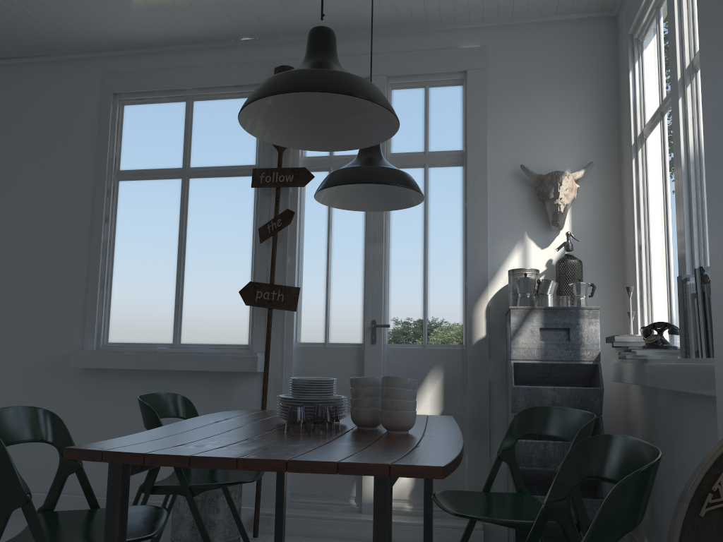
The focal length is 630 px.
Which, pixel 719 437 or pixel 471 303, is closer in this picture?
pixel 719 437

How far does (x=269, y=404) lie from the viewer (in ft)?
14.9

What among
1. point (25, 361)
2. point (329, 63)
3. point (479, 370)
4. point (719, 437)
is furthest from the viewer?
point (25, 361)

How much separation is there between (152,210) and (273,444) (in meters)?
3.48

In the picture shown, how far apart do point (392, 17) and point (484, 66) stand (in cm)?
76

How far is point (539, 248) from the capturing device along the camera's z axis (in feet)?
14.2

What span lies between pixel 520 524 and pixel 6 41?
5.19 m

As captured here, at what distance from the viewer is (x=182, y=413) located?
363 cm

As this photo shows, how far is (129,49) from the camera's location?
5100 mm

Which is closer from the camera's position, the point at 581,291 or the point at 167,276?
the point at 581,291

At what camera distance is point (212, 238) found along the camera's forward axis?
486 centimetres

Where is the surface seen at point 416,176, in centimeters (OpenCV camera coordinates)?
(40, -79, 462)

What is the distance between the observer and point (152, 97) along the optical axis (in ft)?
16.6

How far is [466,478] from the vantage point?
4.25m

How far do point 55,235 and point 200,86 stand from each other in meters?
1.68

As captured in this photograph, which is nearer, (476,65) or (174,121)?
(476,65)

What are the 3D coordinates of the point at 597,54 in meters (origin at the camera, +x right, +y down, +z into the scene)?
(1.67, -1.61, 4.43)

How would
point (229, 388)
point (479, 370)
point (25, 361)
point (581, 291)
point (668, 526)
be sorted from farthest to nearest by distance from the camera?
point (25, 361) → point (229, 388) → point (479, 370) → point (581, 291) → point (668, 526)

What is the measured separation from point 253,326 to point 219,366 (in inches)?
15.4

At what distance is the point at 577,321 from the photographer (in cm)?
361

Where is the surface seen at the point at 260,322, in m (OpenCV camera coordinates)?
(-0.75, 0.30, 4.63)

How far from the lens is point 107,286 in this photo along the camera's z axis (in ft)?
16.3

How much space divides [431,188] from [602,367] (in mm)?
1717
